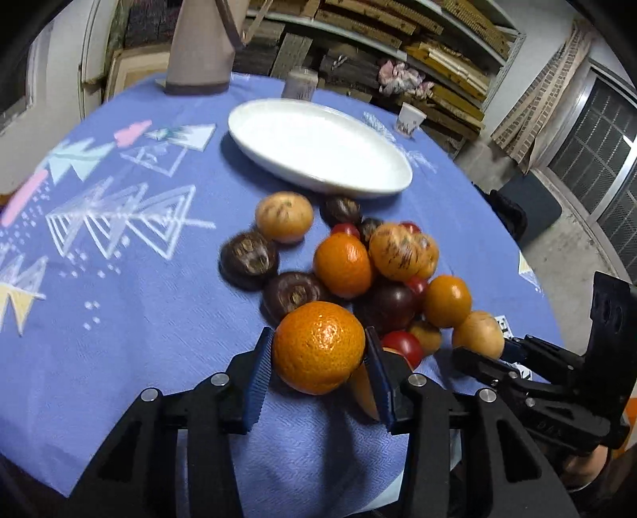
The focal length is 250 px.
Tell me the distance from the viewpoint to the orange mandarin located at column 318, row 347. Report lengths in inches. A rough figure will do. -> 4 inches
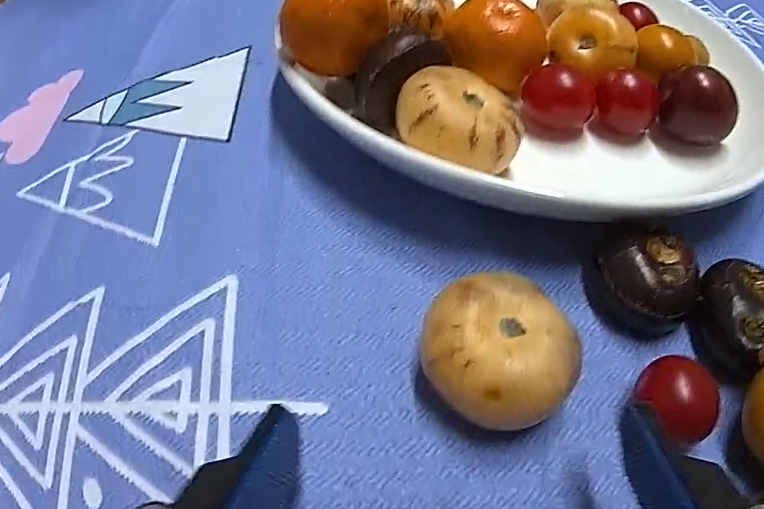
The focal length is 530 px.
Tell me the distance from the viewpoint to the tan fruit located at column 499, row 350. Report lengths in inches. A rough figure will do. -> 5 inches
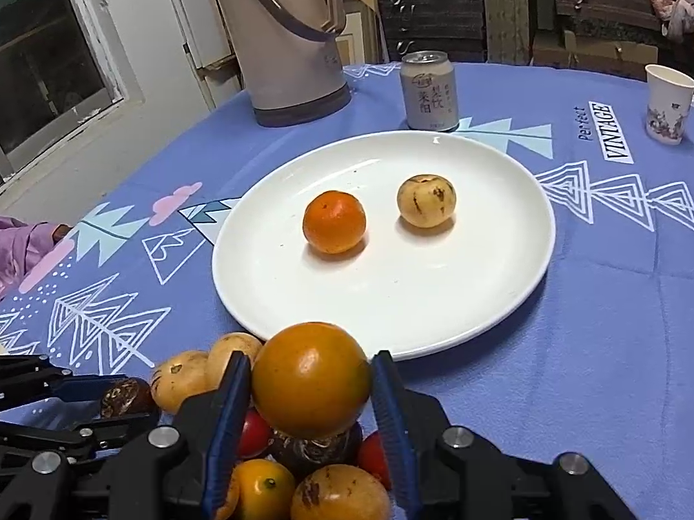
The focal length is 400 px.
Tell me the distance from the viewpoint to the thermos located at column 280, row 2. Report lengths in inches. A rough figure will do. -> 17 inches
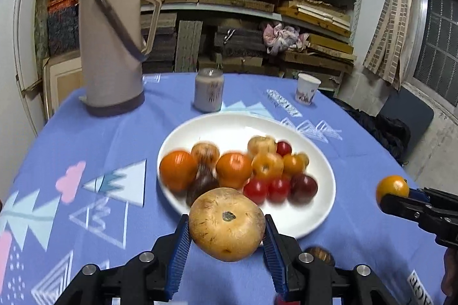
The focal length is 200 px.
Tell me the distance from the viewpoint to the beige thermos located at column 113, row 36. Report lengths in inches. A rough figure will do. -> 11 inches
